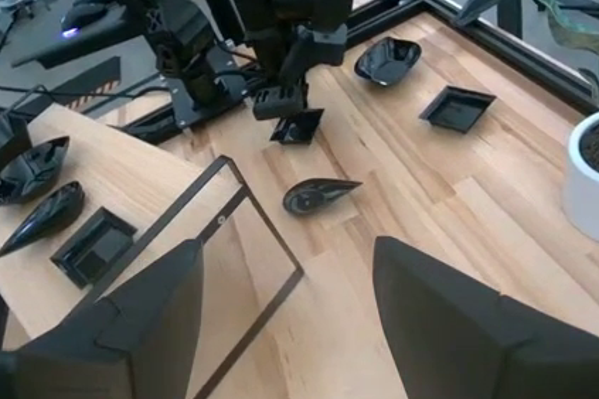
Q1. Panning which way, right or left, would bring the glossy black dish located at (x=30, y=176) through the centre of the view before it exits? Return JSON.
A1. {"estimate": "left"}

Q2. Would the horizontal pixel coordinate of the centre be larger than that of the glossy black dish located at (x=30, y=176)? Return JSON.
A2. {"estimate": "yes"}

